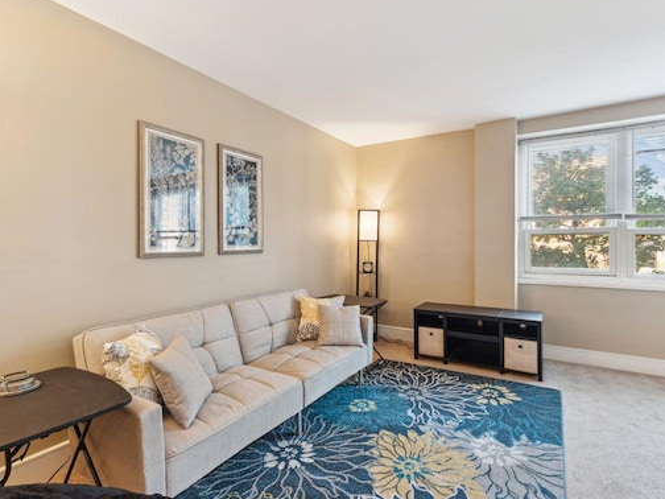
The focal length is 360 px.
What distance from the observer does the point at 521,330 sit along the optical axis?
3.42 meters

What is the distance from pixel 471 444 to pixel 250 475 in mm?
1390

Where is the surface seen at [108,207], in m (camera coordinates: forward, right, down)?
(2.39, -1.41, -0.27)

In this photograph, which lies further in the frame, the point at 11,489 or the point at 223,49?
the point at 223,49

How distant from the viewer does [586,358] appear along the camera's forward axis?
3.64 metres

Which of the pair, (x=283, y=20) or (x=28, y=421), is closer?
(x=28, y=421)

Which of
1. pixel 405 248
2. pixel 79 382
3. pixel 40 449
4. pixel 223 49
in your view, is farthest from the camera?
pixel 405 248

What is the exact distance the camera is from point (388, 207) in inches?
189

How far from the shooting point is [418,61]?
2653 mm

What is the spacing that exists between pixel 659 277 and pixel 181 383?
14.2ft

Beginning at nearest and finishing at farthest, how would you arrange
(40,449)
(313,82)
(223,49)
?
(40,449), (223,49), (313,82)

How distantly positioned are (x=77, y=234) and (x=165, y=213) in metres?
0.56

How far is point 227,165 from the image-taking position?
10.3 feet

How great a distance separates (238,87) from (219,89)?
0.18m

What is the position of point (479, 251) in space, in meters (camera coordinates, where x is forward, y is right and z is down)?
(4.06, 1.71, 0.02)

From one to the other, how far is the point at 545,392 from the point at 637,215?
2.05 meters

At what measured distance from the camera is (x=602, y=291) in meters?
3.55

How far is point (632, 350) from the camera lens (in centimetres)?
343

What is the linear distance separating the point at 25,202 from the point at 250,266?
1.66m

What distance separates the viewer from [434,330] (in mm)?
3874

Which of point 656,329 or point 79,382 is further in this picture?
point 656,329

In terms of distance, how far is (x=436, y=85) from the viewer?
120 inches

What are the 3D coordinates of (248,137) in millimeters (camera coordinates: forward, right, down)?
(3355, -757, -1028)
